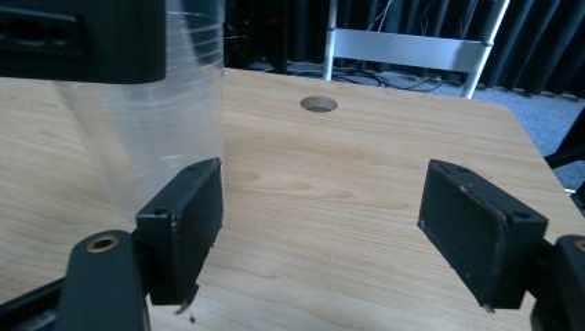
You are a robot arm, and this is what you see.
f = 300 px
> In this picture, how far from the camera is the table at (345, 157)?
11.9 inches
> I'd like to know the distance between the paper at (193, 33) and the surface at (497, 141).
no paper visible
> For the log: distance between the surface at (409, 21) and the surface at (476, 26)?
15.3 inches
